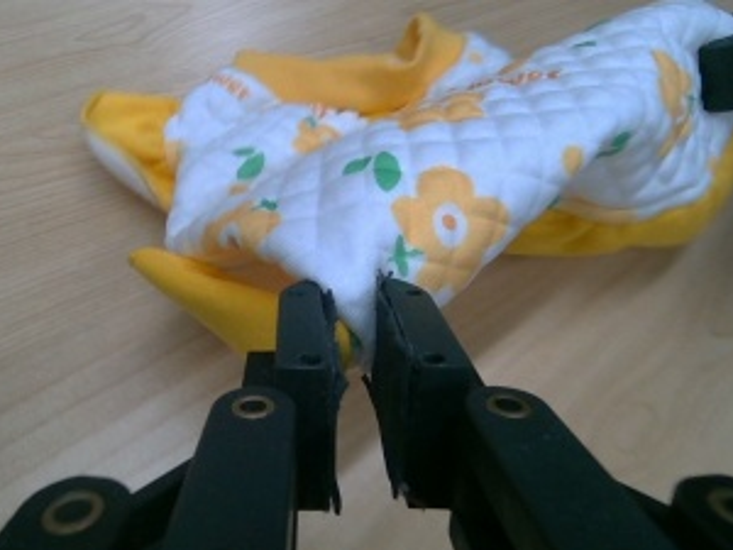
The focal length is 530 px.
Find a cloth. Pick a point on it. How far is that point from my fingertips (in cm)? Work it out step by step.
Where the fingertips would meet: pixel (341, 328), depth ≈ 11.4 cm
Cloth: pixel (340, 169), depth ≈ 12.6 cm
Ahead = object depth - fingertip depth = 12.6 - 11.4 = 1.2 cm
Right of the fingertips ≈ 0.1 cm
Down from the fingertips ≈ -3.7 cm
Total distance = √(ahead² + right² + down²) = √(1.2² + 0.1² + (-3.7)²) = 3.9 cm
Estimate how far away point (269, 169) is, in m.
0.190
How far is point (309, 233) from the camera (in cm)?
11.3
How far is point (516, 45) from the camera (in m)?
0.304
